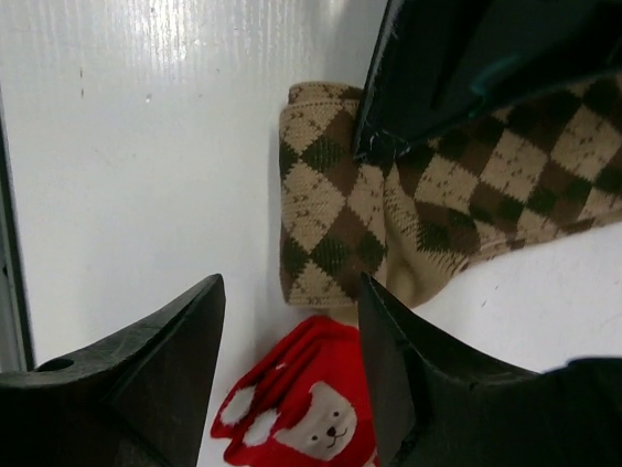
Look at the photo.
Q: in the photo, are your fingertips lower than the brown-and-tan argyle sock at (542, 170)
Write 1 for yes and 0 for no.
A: 1
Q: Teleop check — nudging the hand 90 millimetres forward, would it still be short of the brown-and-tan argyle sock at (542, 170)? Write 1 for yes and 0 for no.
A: 0
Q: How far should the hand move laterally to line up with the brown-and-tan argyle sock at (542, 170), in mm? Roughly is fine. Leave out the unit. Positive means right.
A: 109
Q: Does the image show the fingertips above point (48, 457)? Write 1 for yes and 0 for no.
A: 1
